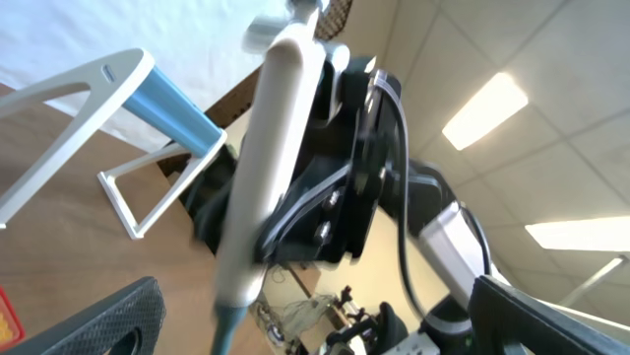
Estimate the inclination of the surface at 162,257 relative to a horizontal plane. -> approximately 0 degrees
